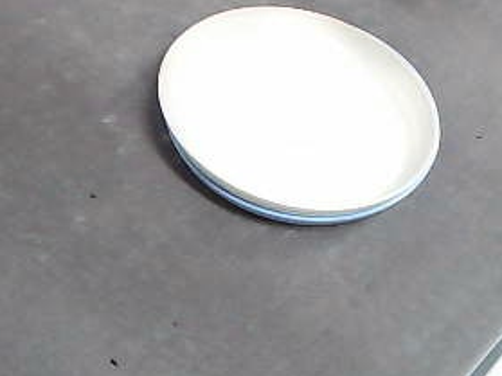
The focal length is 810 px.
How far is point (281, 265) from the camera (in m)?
0.53
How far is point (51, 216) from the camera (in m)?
0.53
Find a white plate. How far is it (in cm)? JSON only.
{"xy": [286, 103], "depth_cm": 60.6}
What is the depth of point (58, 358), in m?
0.47
